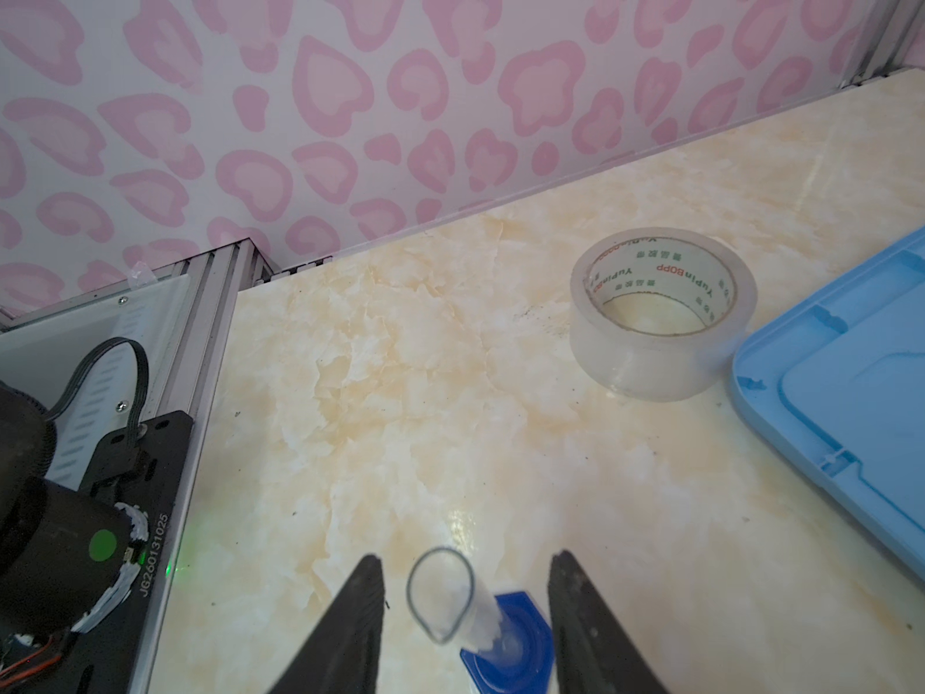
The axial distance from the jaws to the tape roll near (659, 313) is 19.1 centimeters.
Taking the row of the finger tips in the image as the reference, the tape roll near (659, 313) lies above it.
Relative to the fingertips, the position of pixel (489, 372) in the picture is higher.
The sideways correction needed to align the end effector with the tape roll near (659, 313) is 14.0 centimeters right.
